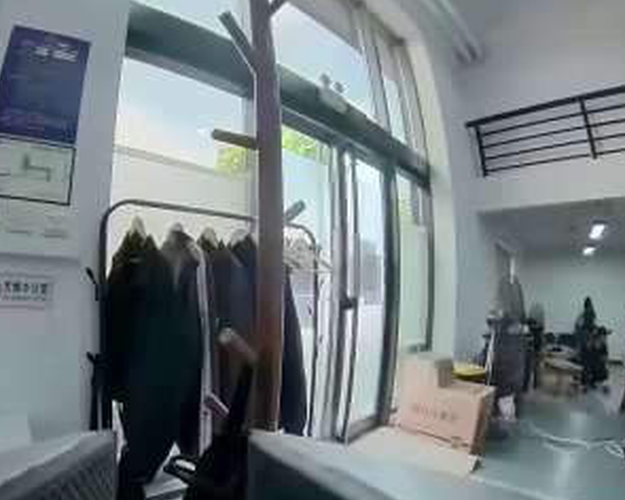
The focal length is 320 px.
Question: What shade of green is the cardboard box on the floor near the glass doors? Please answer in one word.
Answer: Brown

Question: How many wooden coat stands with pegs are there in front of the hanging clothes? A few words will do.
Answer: Just one

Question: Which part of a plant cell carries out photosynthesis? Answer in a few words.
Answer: The chloroplast

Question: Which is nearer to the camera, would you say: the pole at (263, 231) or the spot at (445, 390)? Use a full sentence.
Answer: Of the spot at (445, 390) and the pole at (263, 231), the one nearer the lens is the pole at (263, 231).

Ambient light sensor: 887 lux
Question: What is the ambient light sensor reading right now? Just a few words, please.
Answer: 887 lux

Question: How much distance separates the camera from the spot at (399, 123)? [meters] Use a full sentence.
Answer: Seen from the camera, the spot at (399, 123) lies at a depth of 3.79 metres.

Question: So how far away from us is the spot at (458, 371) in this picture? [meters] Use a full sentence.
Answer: The distance from the camera to the spot at (458, 371) is 3.11 metres.

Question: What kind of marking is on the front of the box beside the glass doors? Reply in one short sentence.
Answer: It has a line of reddish Chinese characters printed on it.

